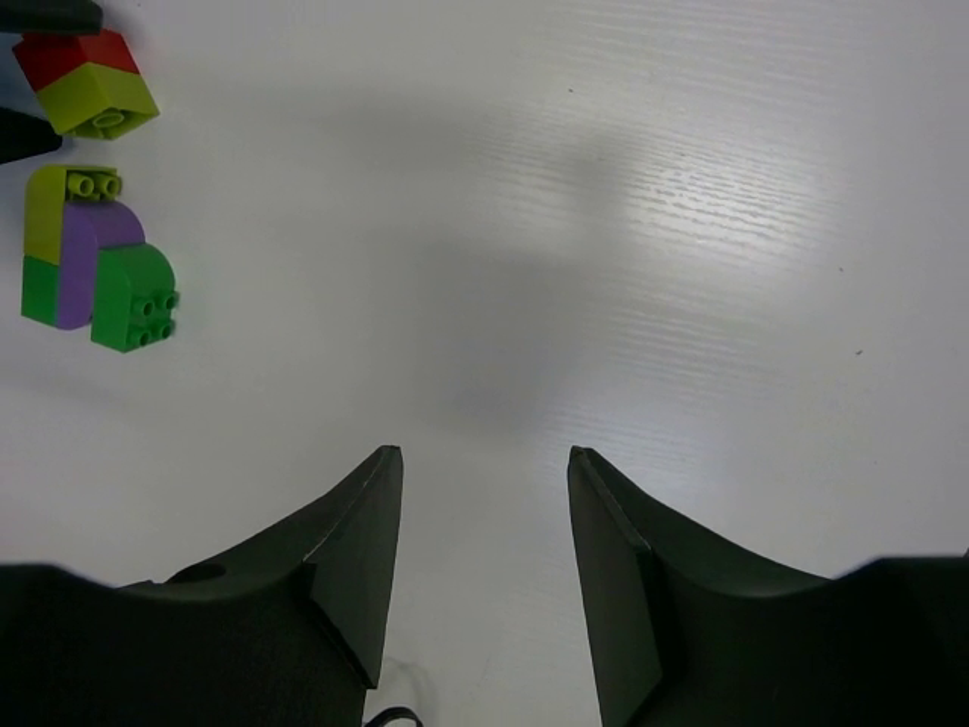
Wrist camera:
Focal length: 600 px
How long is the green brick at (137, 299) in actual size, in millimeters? 52 millimeters.
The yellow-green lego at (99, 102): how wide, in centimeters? 4.5 centimeters.
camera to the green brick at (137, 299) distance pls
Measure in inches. 11.2 inches.
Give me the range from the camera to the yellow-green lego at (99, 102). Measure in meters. 0.256 meters.
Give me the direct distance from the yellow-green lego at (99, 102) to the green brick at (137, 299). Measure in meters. 0.087 meters.
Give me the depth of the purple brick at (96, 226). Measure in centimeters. 27.6 centimeters.
